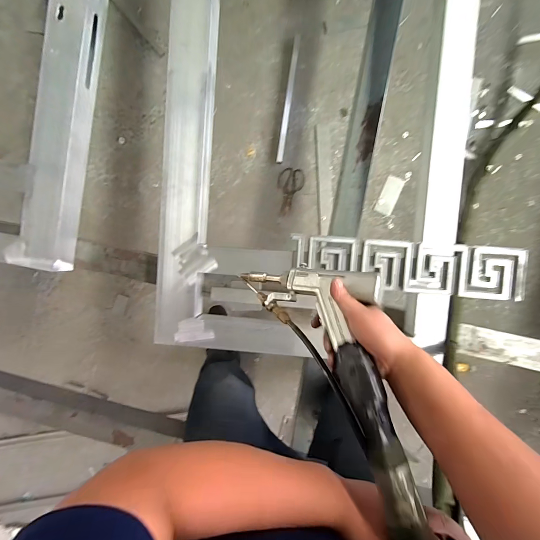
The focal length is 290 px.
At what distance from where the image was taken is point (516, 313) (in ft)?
3.833

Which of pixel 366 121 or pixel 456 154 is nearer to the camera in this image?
pixel 456 154

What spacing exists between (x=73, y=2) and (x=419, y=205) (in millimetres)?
1007

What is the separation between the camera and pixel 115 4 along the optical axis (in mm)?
1214

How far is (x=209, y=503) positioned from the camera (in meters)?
0.279

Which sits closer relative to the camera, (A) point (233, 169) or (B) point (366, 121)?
(B) point (366, 121)

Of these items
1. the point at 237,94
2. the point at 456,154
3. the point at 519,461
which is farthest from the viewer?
the point at 237,94

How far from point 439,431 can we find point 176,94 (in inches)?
32.44

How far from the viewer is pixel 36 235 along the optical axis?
0.746 m

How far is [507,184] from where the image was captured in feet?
3.778

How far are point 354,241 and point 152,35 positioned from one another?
128.8 cm

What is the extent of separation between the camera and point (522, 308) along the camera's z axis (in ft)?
3.824

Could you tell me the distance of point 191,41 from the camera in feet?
2.288

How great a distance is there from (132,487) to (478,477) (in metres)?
0.312

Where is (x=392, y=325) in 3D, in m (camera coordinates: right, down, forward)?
(0.149, 0.068, 0.352)

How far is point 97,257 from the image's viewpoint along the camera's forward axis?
32.55 inches

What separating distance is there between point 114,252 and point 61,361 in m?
0.790

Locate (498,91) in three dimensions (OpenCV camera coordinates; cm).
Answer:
(89.0, -69.7, 112.9)

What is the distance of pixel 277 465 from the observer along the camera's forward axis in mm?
322

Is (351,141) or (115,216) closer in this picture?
(351,141)

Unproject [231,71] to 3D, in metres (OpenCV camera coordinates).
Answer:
(-0.162, -0.834, 1.215)

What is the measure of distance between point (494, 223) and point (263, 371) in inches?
44.21

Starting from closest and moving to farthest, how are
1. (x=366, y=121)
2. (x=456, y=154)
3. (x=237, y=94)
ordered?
(x=456, y=154)
(x=366, y=121)
(x=237, y=94)
